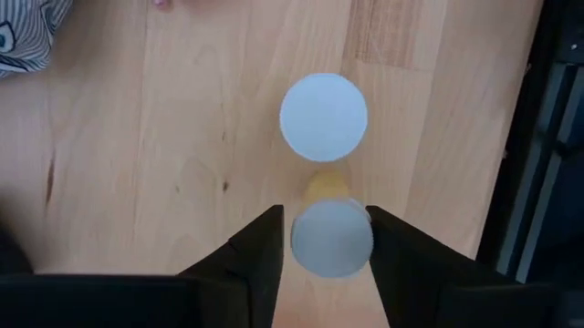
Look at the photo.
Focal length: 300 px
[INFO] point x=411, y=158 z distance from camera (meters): 0.156
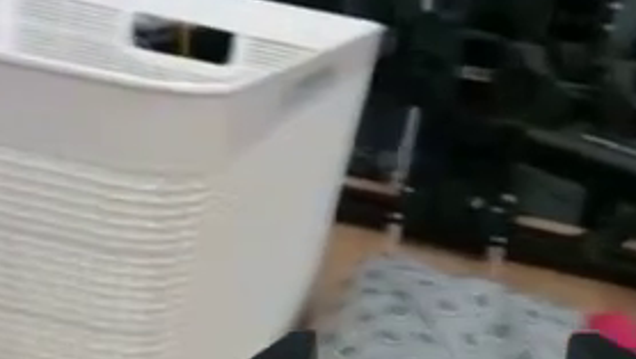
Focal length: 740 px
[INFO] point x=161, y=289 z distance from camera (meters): 0.230
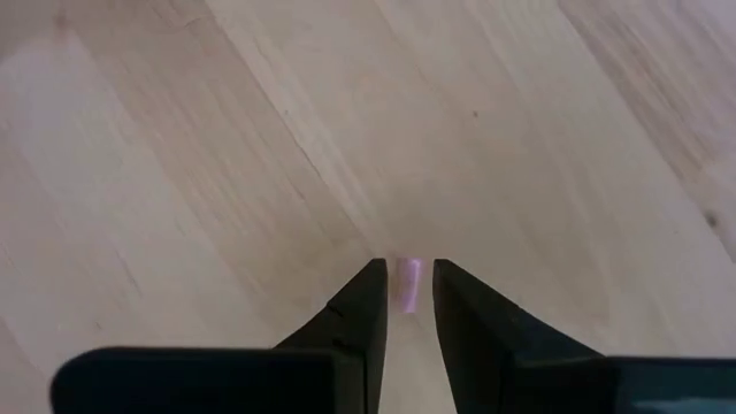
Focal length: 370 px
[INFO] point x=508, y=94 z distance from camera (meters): 0.126
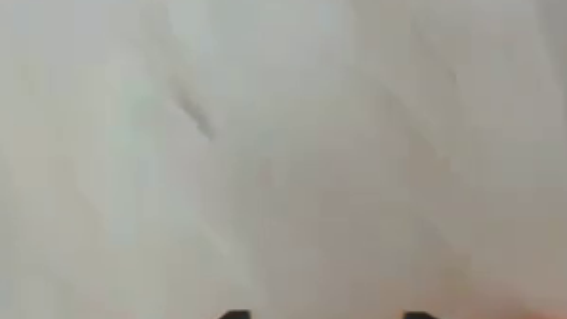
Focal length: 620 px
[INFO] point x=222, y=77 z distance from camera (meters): 0.183
